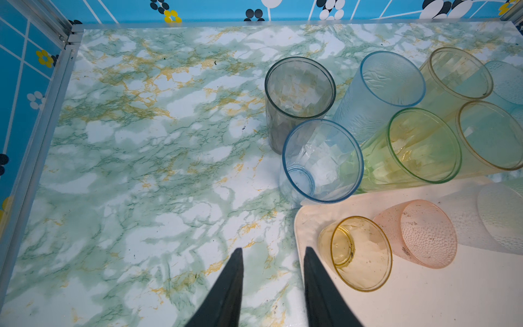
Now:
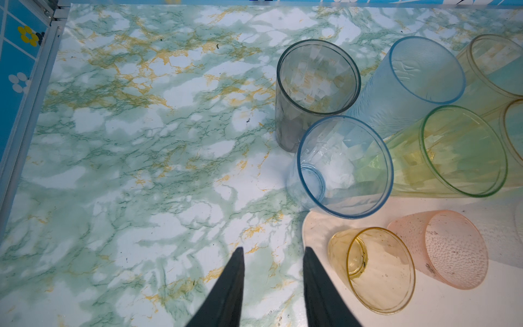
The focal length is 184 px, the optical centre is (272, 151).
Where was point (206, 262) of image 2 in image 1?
[207, 256]
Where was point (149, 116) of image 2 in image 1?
[154, 126]
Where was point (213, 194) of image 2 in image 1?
[212, 195]
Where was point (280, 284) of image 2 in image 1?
[275, 275]
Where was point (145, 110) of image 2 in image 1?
[150, 121]
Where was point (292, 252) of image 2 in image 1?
[285, 246]
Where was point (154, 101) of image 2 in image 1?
[158, 113]
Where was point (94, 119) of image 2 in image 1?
[105, 131]
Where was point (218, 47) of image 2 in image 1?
[216, 63]
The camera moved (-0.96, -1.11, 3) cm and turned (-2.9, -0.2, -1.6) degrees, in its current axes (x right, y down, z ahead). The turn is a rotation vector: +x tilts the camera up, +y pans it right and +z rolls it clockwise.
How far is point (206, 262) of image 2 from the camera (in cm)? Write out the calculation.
Match in image 1: (207, 256)
Lens distortion: small, but non-square pixels can throw off triangulation
Depth by eye: about 24.5 cm
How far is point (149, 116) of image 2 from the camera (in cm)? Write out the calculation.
Match in image 1: (154, 126)
Lens distortion: small
Without the rotation = (154, 126) rotated by (2.9, 0.2, 1.6) degrees = (155, 113)
Parallax in x = 155 - 149 = 6 px, too small to triangulate
Depth by eye: about 29.7 cm
